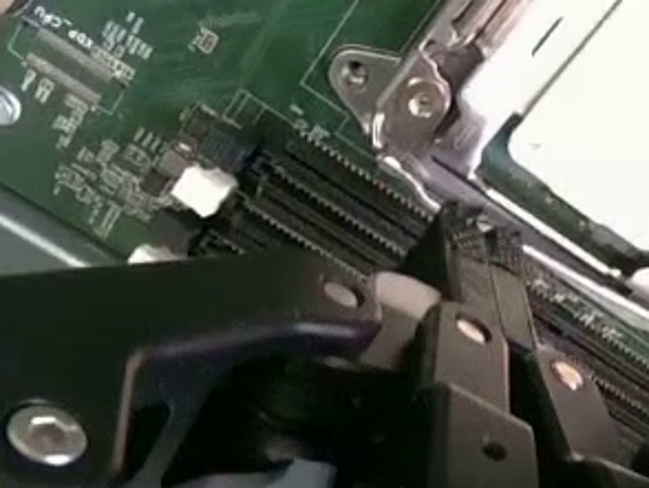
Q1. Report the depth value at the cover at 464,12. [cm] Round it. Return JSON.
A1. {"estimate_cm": 15}

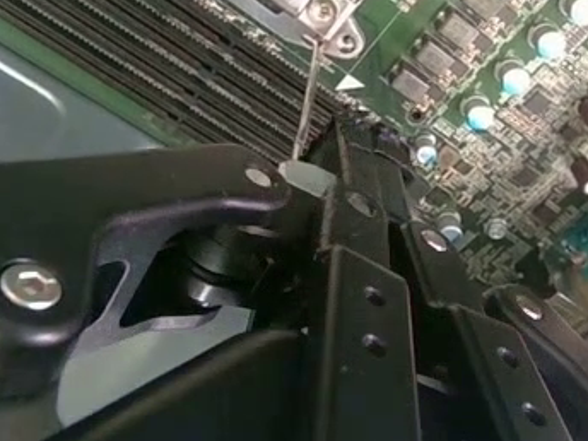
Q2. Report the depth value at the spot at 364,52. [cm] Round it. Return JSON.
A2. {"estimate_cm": 20}

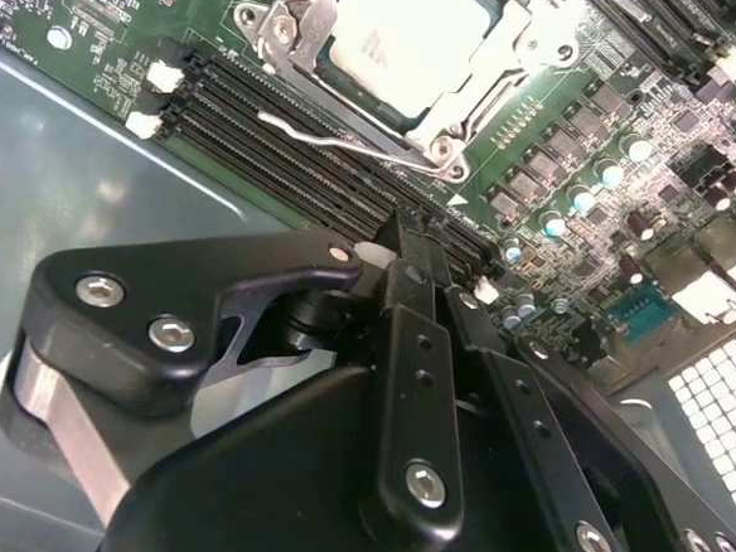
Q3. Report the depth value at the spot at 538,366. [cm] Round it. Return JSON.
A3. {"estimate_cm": 11}

